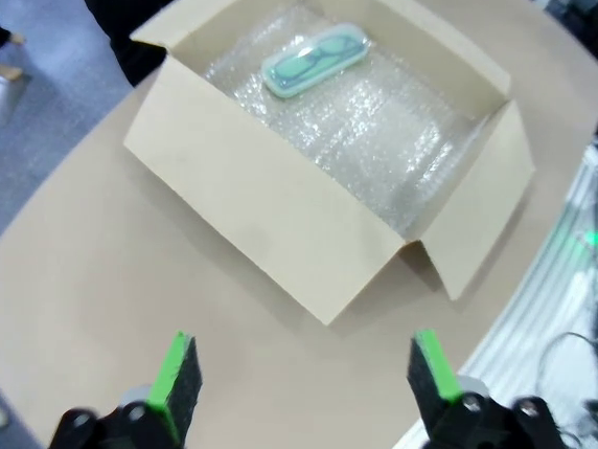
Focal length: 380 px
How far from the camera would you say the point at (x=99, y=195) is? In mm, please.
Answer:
460 mm
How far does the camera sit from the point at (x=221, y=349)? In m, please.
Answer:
0.430 m
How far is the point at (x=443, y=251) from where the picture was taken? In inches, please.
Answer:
15.2 in
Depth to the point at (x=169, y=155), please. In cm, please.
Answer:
42.7 cm
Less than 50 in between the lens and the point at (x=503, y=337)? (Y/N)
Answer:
Y
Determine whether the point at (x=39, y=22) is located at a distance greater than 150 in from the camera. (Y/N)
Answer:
N
